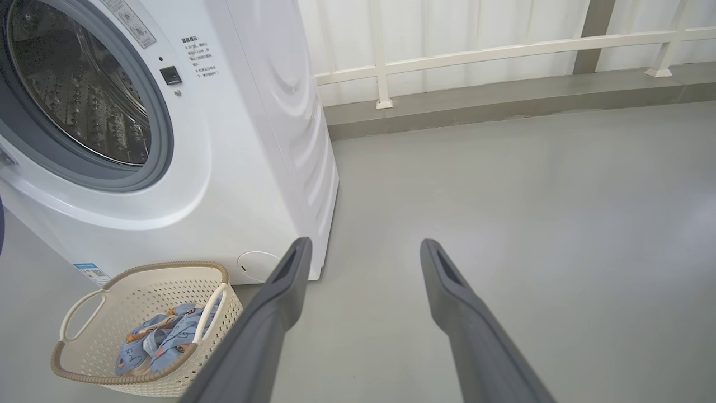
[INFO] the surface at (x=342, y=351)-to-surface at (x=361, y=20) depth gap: 25 inches
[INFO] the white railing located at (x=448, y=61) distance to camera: 45 inches
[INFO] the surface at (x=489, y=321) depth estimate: 3 inches
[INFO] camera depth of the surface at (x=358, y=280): 25 inches
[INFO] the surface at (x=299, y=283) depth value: 3 inches
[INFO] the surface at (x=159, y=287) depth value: 24 inches
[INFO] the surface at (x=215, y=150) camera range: 16 inches
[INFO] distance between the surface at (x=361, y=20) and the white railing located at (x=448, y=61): 16 inches
